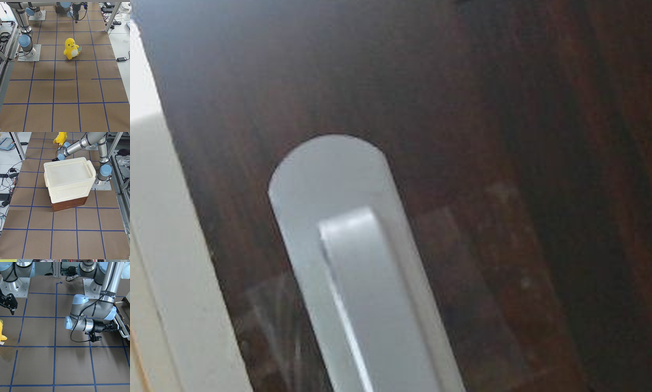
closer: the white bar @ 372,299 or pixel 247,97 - The white bar @ 372,299.
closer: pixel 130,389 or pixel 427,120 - Pixel 427,120.
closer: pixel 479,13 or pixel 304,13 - Pixel 304,13.
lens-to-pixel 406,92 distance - 18.3 cm.
